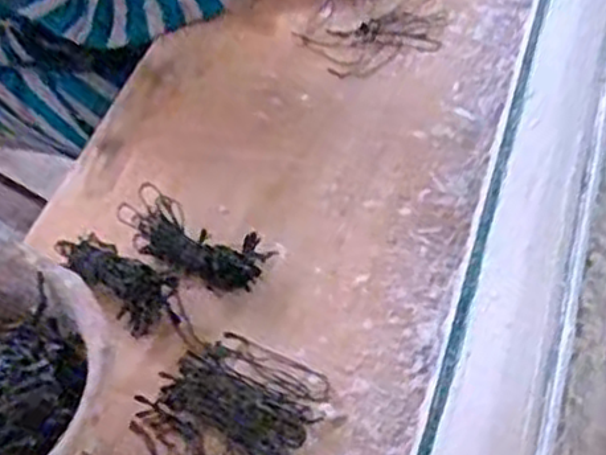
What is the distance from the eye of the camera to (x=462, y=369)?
758 mm

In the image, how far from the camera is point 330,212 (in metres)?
0.971

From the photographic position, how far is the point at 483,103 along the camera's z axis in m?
1.080

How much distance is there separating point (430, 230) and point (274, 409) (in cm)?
27.0

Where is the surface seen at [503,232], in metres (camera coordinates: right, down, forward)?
(0.192, 0.004, 0.844)

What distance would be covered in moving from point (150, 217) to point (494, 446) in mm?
432

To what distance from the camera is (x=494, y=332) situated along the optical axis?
773 mm

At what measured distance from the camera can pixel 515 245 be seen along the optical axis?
837 mm

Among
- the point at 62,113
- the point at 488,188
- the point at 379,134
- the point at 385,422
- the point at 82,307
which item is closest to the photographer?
the point at 82,307

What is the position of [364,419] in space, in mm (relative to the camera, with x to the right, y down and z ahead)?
(55, 174, 790)

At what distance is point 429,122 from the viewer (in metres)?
1.047

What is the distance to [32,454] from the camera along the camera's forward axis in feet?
1.982

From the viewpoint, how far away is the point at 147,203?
0.947m

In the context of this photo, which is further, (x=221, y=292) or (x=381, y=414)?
(x=221, y=292)

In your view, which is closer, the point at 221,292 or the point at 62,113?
the point at 221,292

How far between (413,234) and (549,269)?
0.169 metres

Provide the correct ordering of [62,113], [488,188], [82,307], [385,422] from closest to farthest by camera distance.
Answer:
[82,307] < [385,422] < [488,188] < [62,113]

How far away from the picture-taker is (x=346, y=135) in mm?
1054

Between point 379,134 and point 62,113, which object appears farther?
point 62,113

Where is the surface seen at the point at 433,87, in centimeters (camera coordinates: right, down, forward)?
(16.0, -16.8, 110.0)

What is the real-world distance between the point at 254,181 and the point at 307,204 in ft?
0.236

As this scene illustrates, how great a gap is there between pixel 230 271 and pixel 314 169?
192mm

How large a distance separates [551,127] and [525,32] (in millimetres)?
184
